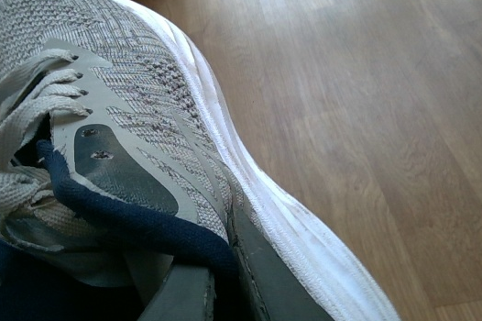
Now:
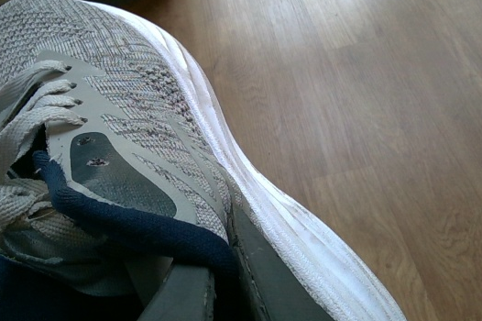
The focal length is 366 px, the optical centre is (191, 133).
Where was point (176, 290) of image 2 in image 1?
on the gripper
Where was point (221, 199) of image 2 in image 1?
on the gripper
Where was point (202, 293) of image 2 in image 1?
on the gripper
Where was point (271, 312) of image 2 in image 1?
on the gripper
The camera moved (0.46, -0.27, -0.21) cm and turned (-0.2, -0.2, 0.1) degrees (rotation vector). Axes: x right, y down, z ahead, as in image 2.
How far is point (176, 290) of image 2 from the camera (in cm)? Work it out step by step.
Same point in image 1: it moves with the camera, so can't triangulate
Estimated depth ≈ 6.4 cm
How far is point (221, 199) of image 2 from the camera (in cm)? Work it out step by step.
Same point in image 1: it moves with the camera, so can't triangulate
Estimated depth ≈ 8.6 cm
